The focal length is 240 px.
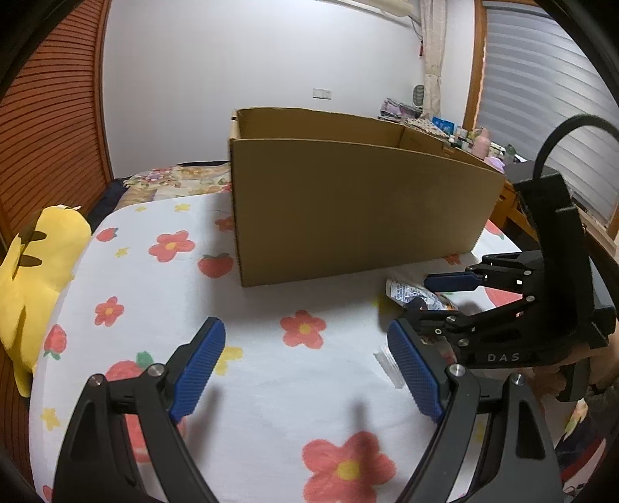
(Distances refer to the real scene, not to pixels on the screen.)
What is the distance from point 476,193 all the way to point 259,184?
22.0 centimetres

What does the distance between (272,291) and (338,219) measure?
8.1 cm

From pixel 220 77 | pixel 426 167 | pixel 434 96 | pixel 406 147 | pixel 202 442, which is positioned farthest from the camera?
pixel 434 96

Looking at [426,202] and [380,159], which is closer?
[380,159]

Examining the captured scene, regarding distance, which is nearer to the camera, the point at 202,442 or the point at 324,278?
the point at 202,442

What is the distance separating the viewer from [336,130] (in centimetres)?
34.7

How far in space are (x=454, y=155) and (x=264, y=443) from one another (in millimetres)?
391

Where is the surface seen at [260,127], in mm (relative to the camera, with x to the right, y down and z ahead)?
(-71, -194, 313)

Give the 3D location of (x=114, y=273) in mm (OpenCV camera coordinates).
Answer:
(-199, 17, 185)

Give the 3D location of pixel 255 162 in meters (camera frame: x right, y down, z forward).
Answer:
(-0.031, -0.055, 0.129)

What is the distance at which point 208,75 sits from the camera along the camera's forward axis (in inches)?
52.32

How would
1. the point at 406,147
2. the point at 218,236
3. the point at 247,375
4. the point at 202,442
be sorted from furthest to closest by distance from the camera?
the point at 406,147
the point at 218,236
the point at 247,375
the point at 202,442

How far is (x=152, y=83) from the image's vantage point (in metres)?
1.175

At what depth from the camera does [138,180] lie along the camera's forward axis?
2.948 ft

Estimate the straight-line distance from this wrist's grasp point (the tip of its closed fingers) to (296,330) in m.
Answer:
0.045

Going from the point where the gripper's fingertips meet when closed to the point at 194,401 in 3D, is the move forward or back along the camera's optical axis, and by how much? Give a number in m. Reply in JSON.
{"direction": "back", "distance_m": 0.060}

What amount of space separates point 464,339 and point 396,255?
0.126 metres

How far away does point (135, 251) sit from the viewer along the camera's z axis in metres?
0.216

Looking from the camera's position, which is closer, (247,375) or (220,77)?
(247,375)

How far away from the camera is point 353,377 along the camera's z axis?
14.4 centimetres

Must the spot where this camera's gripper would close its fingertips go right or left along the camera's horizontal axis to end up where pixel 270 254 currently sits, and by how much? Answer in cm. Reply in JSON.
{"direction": "left", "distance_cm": 2.8}

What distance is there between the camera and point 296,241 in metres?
0.179

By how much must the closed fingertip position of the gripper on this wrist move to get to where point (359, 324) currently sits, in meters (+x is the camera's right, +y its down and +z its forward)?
(0.041, 0.018, 0.049)

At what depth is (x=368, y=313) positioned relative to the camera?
7.43 inches

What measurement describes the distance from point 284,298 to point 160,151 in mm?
2078

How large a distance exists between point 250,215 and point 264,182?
2.6 cm

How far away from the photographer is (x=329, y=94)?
1.738 metres
